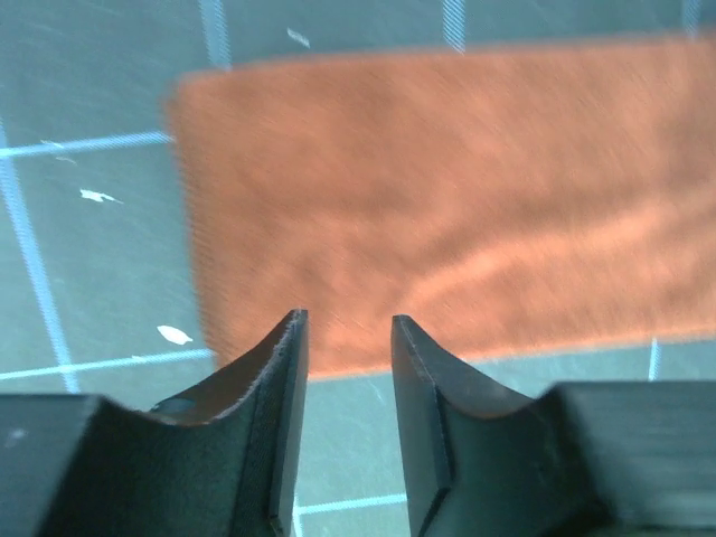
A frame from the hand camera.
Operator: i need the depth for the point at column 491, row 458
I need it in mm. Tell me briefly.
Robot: Looks like 51 millimetres.
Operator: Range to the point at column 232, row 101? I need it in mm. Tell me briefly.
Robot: Estimated at 184 millimetres.
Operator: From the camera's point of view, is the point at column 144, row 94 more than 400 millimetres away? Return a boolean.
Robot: False
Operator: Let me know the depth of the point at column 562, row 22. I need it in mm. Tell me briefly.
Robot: Estimated at 195 millimetres.
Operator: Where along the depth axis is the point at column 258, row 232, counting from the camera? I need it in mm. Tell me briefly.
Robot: It's roughly 199 millimetres from the lens.
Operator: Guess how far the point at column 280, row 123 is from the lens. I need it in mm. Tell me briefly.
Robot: Its depth is about 187 millimetres.
